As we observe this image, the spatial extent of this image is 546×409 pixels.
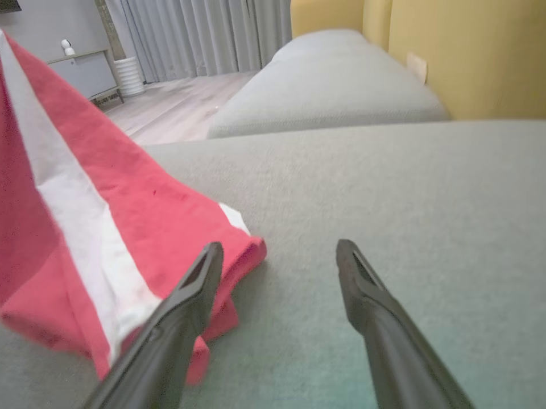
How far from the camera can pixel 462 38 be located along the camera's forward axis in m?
0.59

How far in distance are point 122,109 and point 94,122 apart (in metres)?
2.93

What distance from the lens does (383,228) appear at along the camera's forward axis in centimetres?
21.4

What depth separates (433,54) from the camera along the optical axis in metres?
0.76

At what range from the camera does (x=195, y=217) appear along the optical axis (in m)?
0.19

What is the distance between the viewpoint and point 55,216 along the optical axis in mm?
188

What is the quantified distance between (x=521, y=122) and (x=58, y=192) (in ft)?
1.77

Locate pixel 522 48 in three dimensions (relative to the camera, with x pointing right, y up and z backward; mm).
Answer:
(402, 253, -447)

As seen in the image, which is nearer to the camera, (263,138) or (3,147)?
(3,147)

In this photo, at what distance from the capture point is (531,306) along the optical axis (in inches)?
5.92

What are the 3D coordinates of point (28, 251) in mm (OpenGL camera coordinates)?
(-171, -33, -190)

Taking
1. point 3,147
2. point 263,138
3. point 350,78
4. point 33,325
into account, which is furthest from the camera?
point 350,78

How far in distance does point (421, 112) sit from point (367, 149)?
13.99 inches

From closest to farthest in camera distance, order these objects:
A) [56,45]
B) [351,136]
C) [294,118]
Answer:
[351,136]
[294,118]
[56,45]

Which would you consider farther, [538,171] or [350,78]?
[350,78]

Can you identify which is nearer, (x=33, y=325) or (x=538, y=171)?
(x=33, y=325)

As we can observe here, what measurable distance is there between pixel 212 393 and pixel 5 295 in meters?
0.15

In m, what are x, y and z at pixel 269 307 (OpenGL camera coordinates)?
(-0.002, -0.065, -0.173)

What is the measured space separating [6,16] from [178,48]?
1.81 metres

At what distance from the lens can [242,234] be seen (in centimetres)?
17.2

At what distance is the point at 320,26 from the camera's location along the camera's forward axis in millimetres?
2550

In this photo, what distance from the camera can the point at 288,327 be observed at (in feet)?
0.53

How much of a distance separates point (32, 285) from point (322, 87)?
0.69m
